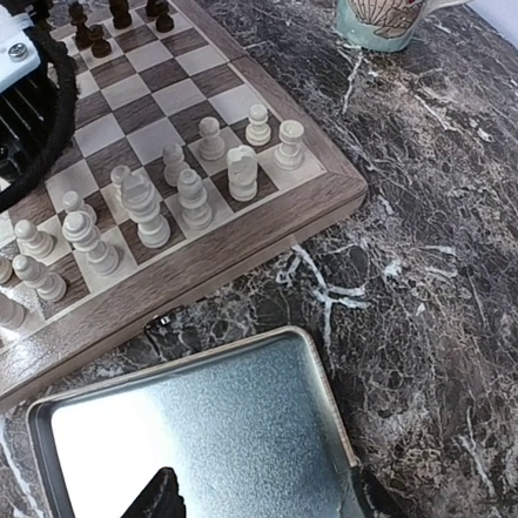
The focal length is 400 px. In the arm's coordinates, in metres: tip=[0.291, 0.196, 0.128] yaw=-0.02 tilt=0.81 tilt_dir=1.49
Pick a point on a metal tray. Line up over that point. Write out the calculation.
Metal tray: at (242, 417)
Spot straight below the gripper: (251, 457)
Gap right in the image ≈ -0.005 m
Gap up in the image ≈ 0.022 m
Image right, in the arm's axes = (cos(yaw), sin(yaw)) = (cos(-0.02), sin(-0.02)) = (1.000, -0.020)
Image up, in the arm's axes = (-sin(yaw), cos(yaw)) = (0.020, 1.000)
Move = gap right × image right + gap up × image up = -0.005 × (1.000, -0.020) + 0.022 × (0.020, 1.000) = (-0.005, 0.022) m
New position = tip + move = (0.291, 0.196) + (-0.005, 0.022) = (0.286, 0.218) m
Length of the move = √((-0.005)² + 0.022²) = 0.023 m
Lined up already (within 0.02 m)? 0.023 ≥ 0.02, so no
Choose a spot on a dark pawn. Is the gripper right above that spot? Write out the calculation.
Dark pawn: at (101, 47)
Spot straight below the gripper: (251, 457)
Gap right in the image ≈ -0.124 m
Gap up in the image ≈ 0.285 m
Image right, in the arm's axes = (cos(yaw), sin(yaw)) = (cos(-0.02), sin(-0.02)) = (1.000, -0.020)
Image up, in the arm's axes = (-sin(yaw), cos(yaw)) = (0.020, 1.000)
Move = gap right × image right + gap up × image up = -0.124 × (1.000, -0.020) + 0.285 × (0.020, 1.000) = (-0.118, 0.287) m
New position = tip + move = (0.291, 0.196) + (-0.118, 0.287) = (0.173, 0.483) m
Length of the move = √((-0.118)² + 0.287²) = 0.310 m
Lined up (within 0.02 m)? 0.310 ≥ 0.02, so no
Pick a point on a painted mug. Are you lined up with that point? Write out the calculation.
Painted mug: at (375, 24)
Spot straight below the gripper: (251, 457)
Gap right in the image ≈ 0.102 m
Gap up in the image ≈ 0.327 m
Image right, in the arm's axes = (cos(yaw), sin(yaw)) = (cos(-0.02), sin(-0.02)) = (1.000, -0.020)
Image up, in the arm's axes = (-sin(yaw), cos(yaw)) = (0.020, 1.000)
Move = gap right × image right + gap up × image up = 0.102 × (1.000, -0.020) + 0.327 × (0.020, 1.000) = (0.109, 0.325) m
New position = tip + move = (0.291, 0.196) + (0.109, 0.325) = (0.400, 0.521) m
Length of the move = √(0.109² + 0.325²) = 0.343 m
Lined up (within 0.02 m)? 0.343 ≥ 0.02, so no
